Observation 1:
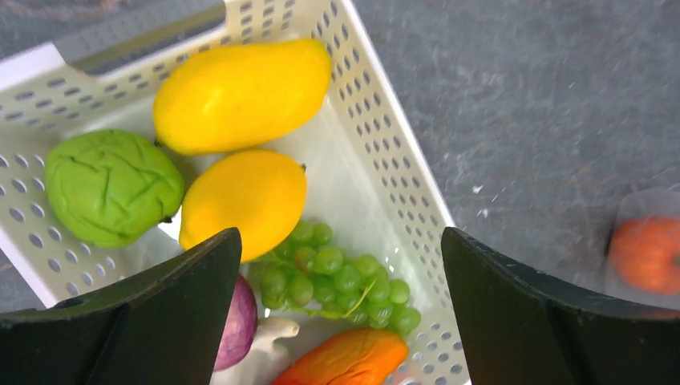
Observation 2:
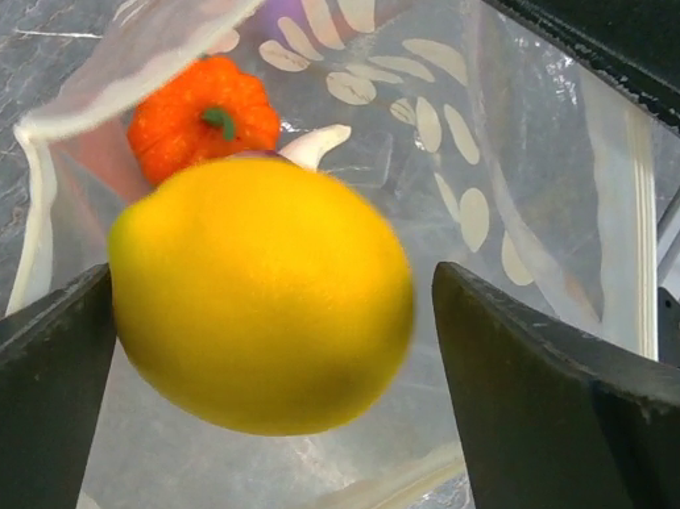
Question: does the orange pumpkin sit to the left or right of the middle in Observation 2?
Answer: left

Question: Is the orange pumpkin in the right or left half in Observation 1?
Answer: right

